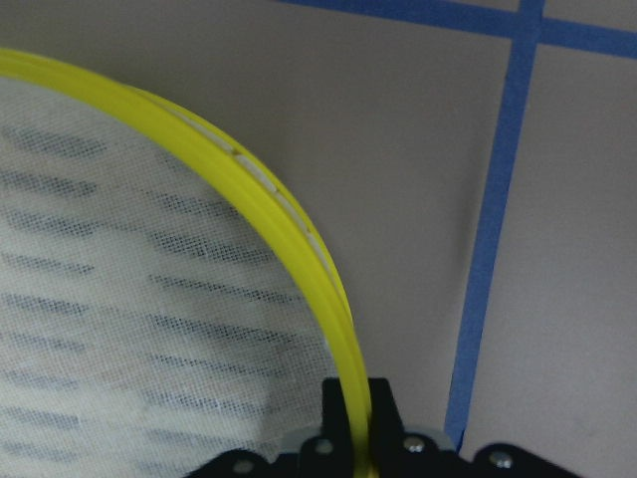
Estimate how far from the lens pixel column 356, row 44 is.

0.18 m

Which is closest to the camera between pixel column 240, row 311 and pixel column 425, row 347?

pixel column 240, row 311

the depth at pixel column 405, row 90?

0.18 m

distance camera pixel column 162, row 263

0.16 m

